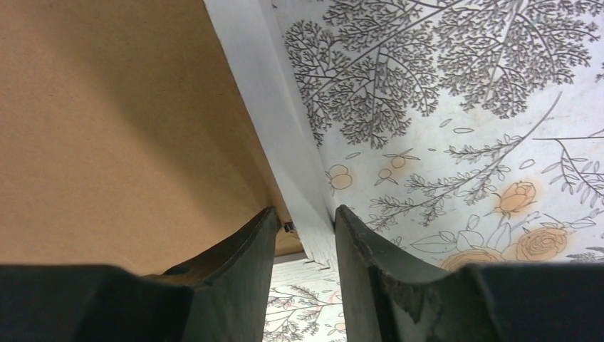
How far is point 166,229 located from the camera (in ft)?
0.570

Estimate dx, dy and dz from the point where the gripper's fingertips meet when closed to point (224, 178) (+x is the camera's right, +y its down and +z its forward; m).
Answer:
(-0.040, -0.016, 0.007)

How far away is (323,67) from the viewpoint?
13.3 cm

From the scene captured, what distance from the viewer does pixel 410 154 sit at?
0.152 metres

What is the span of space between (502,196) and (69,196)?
0.754 feet

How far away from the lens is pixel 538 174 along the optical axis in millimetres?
153

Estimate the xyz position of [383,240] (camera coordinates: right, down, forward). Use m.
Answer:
(0.025, 0.021, 0.099)

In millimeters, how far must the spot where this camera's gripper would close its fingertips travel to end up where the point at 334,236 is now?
28

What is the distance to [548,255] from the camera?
17.9 cm

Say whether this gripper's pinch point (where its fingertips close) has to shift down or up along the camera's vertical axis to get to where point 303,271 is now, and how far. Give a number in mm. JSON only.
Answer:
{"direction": "down", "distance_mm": 43}

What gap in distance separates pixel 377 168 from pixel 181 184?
10.1 centimetres

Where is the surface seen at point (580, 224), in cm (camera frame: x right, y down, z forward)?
(15.1, 2.7, 16.7)

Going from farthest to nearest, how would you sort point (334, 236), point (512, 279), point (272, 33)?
point (334, 236)
point (272, 33)
point (512, 279)

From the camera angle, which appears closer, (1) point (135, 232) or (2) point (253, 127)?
(2) point (253, 127)

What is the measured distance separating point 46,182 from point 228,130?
0.341ft

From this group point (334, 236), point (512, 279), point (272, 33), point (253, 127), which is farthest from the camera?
point (334, 236)

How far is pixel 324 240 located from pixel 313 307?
7.4 centimetres

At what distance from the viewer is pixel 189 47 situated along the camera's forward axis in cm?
12.4

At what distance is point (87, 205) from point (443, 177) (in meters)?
0.190

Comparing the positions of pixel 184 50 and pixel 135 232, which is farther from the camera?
pixel 135 232

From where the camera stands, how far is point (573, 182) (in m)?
0.154

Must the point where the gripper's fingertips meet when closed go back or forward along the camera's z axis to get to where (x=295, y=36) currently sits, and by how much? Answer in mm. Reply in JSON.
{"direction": "back", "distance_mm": 21}

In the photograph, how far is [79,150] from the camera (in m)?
0.149

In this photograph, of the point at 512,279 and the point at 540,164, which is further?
the point at 540,164

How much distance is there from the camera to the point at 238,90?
0.132m

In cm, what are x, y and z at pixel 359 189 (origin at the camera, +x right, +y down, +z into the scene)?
(2.9, 0.8, 16.3)

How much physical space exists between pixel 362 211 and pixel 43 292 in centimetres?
15.0
